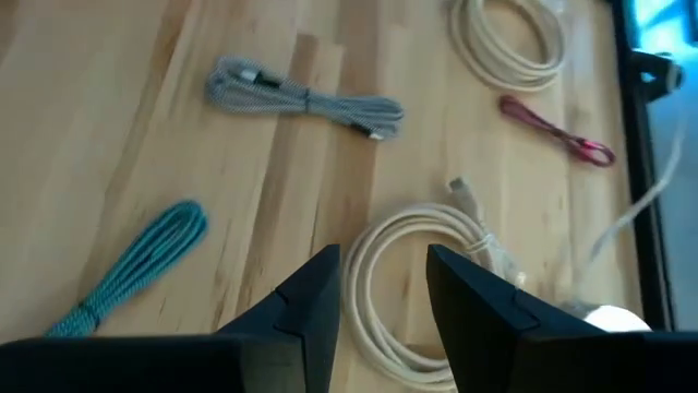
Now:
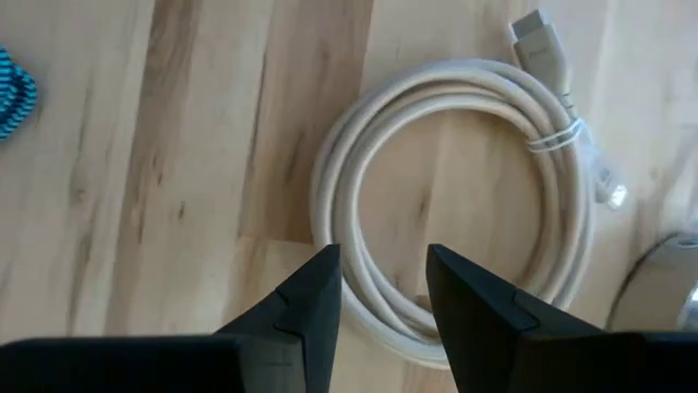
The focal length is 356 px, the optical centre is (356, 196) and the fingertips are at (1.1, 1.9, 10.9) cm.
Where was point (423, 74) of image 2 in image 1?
[402, 212]
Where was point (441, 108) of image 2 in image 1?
[412, 231]
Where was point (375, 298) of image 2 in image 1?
[382, 342]
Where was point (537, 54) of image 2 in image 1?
[464, 199]
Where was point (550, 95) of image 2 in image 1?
[471, 221]
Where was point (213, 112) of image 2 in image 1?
[290, 233]
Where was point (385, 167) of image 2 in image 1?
[383, 265]
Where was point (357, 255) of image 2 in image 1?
[370, 317]
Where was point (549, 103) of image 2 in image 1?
[471, 225]
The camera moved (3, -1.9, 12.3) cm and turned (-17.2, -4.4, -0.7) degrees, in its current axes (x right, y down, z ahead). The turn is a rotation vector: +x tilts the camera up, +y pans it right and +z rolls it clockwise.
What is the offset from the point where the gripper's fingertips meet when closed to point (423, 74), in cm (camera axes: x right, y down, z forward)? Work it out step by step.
Same point in image 1: (402, 212)
Lens distortion: small
Without the rotation = (402, 212) rotated by (17.2, 4.4, 0.7) degrees = (433, 103)
Shift in y = 103 - 74 = 29 px
Pixels from centre = 103 - 196 = -93 px
Depth = (focal length * move down - pixels from centre * move ahead) / shift = (356 * (-1.9) - (-93) * 12.3) / 29 = (-676.4 - (-1143.9)) / 29 = 467.5 / 29 = 16.1 cm
Right of the camera = (x - centre x) * depth / focal length = (423 - 356) * 16.1 / 356 = 3.0 cm
Down from the camera = (y - centre y) * depth / focal length = (74 - 196) * 16.1 / 356 = -5.5 cm
From the fingertips = (right, down, depth) - fingertips = (3.0, -5.5, 16.1) - (1.1, 1.9, 10.9) = (1.9, -7.4, 5.2) cm
Between the fingers? no
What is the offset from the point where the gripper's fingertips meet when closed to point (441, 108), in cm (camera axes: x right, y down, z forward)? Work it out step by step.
Same point in image 1: (412, 231)
Lens distortion: small, but the point shifts too little to triangulate reliably
Estimated depth ≈ 16.6 cm
Right of the camera = (x - centre x) * depth / focal length = (441 - 356) * 16.6 / 356 = 4.0 cm
Down from the camera = (y - centre y) * depth / focal length = (108 - 196) * 16.6 / 356 = -4.1 cm
From the fingertips = (right, down, depth) - fingertips = (4.0, -4.1, 16.6) - (1.1, 1.9, 10.9) = (2.9, -6.0, 5.7) cm
Between the fingers? no
